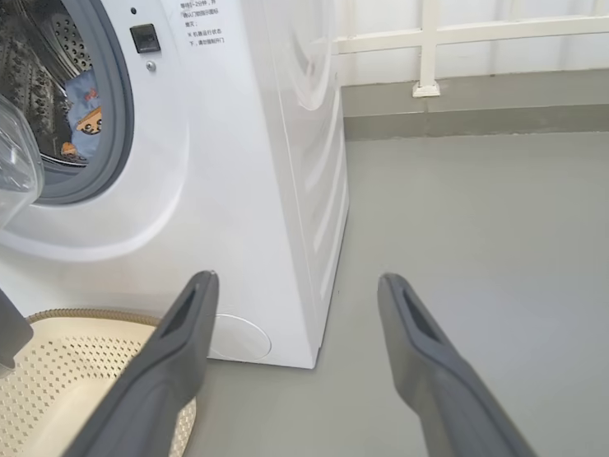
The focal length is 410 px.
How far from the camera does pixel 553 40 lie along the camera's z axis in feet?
3.370

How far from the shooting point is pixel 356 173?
934 mm

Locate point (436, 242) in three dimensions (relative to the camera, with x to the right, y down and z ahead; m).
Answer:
(0.233, 0.024, 0.721)

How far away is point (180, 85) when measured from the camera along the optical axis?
1.095 ft

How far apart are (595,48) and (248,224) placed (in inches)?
43.67

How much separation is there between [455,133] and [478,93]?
0.137m

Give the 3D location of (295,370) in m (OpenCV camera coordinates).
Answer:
(-0.012, 0.195, 0.559)

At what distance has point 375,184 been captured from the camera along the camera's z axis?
892mm

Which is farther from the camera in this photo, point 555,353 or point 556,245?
point 556,245

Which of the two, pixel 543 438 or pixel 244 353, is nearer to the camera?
pixel 543 438

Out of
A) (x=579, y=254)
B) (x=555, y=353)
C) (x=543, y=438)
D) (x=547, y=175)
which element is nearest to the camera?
(x=543, y=438)

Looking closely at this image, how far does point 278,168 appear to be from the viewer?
1.186 feet

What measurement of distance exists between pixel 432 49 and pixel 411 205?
0.424 m

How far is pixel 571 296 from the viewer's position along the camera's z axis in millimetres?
589

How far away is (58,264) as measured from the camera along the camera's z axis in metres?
0.504

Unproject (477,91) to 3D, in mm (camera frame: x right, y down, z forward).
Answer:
(443, -351, 1032)

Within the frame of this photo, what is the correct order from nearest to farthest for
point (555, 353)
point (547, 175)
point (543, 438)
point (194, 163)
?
point (194, 163) → point (543, 438) → point (555, 353) → point (547, 175)

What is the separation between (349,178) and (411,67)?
0.399 m

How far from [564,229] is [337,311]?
1.372 ft

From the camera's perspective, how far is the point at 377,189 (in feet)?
2.860

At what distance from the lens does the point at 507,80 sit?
1065 mm

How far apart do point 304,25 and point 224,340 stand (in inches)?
15.71

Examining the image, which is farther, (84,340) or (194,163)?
(84,340)
